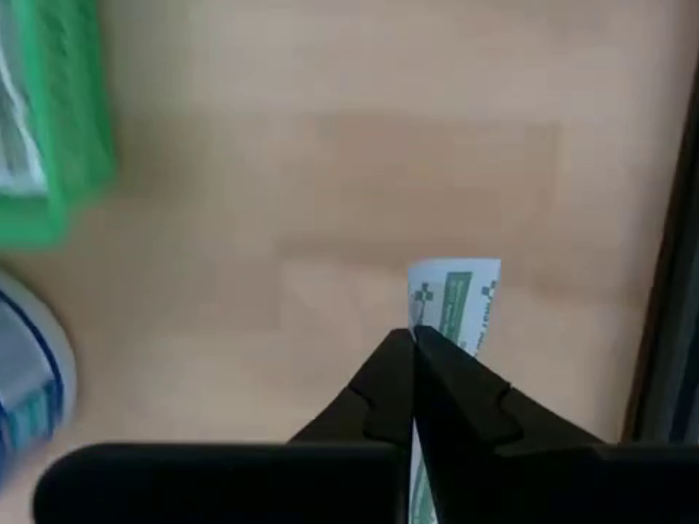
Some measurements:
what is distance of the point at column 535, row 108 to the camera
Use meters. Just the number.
0.176
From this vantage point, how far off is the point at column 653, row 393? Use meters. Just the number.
0.192
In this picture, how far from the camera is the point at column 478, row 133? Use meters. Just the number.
0.180
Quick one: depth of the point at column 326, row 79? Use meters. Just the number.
0.179
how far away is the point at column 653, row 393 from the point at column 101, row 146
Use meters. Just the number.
0.241
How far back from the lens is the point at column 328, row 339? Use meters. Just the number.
0.208
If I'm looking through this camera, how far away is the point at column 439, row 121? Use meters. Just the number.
0.180
